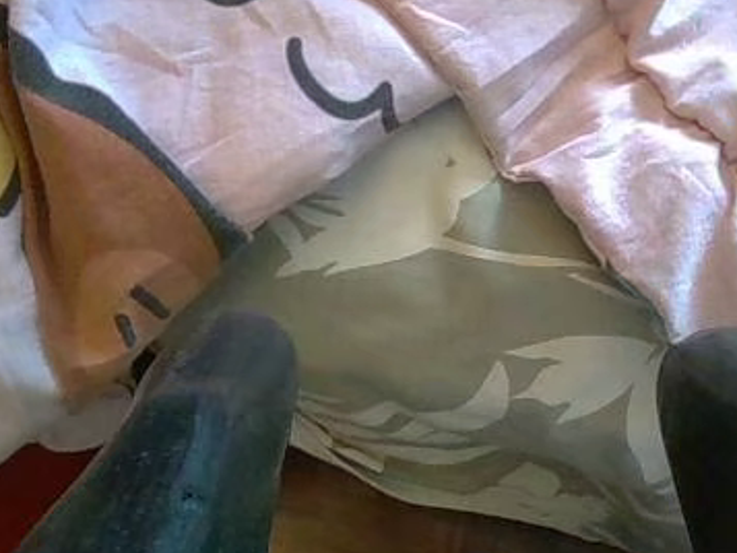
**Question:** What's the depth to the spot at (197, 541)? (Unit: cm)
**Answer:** 6.1 cm

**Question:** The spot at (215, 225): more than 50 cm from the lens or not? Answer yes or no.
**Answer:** No

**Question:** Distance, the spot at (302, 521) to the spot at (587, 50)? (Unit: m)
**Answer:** 0.512 m

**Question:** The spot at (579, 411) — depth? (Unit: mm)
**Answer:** 281 mm

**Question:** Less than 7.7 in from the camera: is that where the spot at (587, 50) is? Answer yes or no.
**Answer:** No

